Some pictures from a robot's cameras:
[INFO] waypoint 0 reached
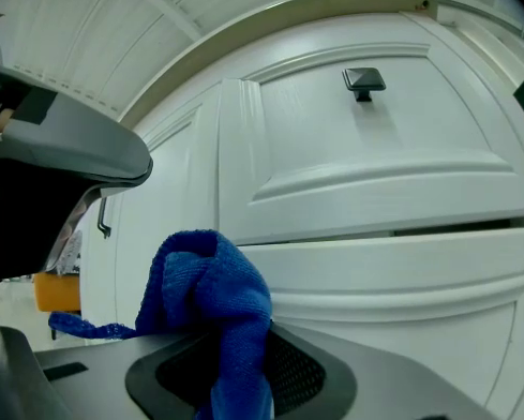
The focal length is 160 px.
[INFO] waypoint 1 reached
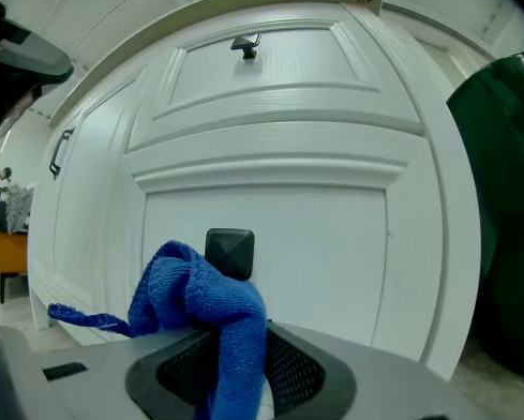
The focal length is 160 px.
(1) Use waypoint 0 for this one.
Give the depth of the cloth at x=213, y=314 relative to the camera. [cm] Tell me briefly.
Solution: Close to 7.2 cm.
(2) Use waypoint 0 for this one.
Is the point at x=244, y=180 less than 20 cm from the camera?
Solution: yes
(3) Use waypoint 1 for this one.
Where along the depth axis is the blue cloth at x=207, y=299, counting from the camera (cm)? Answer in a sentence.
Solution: Its depth is about 6.9 cm.
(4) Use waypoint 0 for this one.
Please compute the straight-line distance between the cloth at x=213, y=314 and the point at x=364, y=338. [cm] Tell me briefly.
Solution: About 9.3 cm.
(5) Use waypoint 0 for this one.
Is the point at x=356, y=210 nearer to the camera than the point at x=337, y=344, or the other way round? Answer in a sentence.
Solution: That would be the point at x=337, y=344.
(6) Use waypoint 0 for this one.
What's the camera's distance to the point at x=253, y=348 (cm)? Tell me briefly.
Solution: About 7.2 cm.
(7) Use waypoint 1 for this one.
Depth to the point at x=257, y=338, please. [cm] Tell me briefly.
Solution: 7.4 cm or so.
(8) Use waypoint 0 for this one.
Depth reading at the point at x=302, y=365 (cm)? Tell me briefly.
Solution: Looks like 4.9 cm.
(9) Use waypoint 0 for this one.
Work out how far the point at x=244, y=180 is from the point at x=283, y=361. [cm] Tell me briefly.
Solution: Approximately 12.6 cm.
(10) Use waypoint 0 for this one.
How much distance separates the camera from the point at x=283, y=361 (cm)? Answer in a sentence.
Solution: The point at x=283, y=361 sits about 6.2 cm away.
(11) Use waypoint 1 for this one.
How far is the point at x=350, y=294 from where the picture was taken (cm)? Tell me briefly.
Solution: Roughly 8.9 cm.
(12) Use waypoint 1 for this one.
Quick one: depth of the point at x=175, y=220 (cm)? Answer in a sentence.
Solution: That's 12.0 cm.
